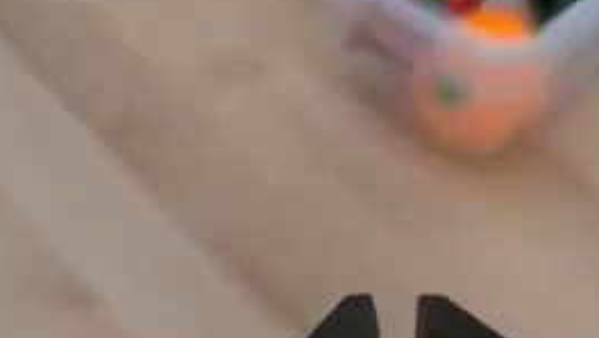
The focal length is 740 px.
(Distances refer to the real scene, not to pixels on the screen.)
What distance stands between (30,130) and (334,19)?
158 mm

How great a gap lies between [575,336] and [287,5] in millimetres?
219

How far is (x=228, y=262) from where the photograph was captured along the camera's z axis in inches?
11.93

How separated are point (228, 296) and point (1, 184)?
12.2 cm

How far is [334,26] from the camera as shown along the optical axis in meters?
0.375

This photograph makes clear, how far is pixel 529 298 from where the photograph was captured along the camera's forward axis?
28.1 cm

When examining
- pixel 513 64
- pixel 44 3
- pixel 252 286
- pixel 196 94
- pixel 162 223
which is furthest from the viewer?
pixel 44 3

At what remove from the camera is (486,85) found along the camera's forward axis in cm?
25.4

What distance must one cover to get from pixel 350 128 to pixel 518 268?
0.099 meters

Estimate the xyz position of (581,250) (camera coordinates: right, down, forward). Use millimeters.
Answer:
(115, 33, 290)

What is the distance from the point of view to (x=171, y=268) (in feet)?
0.996

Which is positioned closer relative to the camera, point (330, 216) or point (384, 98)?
point (330, 216)

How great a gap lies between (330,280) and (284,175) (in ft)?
0.180

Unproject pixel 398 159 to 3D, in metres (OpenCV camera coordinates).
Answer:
(0.044, -0.004, 0.325)

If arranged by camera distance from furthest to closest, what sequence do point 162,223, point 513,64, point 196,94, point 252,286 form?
point 196,94, point 162,223, point 252,286, point 513,64

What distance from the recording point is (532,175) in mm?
313

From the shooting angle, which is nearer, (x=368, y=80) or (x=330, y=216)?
(x=330, y=216)

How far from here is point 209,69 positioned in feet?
1.199

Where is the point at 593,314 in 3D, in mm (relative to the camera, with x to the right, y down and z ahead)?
(113, 56, 274)

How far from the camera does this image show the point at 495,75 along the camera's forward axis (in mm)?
248

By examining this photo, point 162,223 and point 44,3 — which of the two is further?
point 44,3

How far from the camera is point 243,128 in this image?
0.343m

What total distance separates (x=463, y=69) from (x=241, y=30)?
15.7 cm
